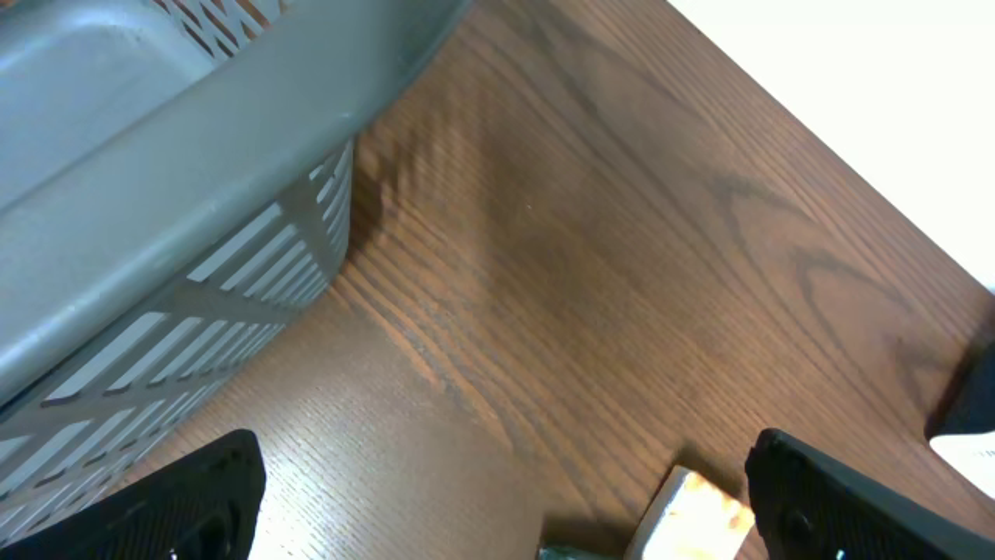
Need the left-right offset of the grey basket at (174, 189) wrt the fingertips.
Probably 5.0 cm left.

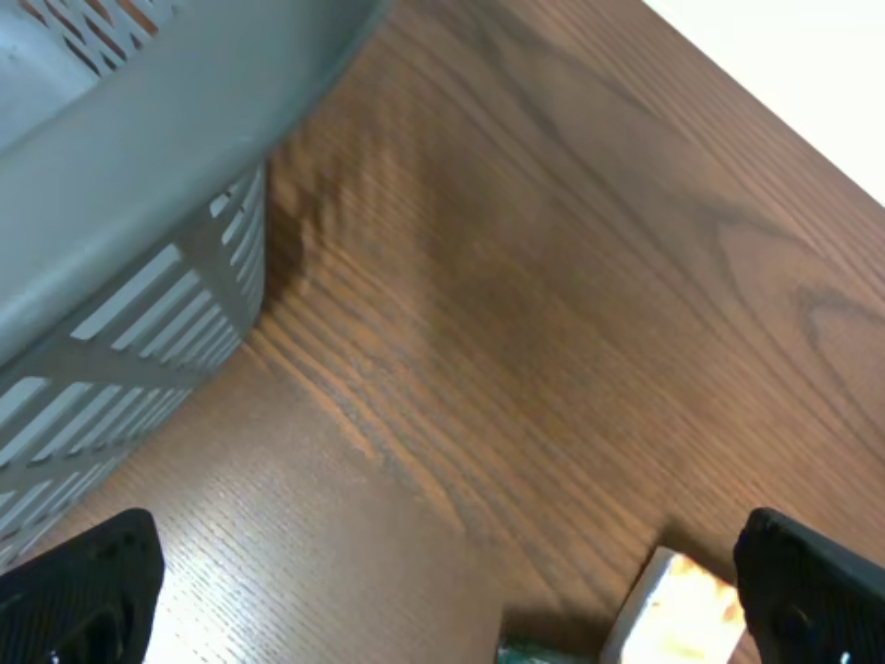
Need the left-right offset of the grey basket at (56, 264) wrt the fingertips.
Probably 5.0 cm left.

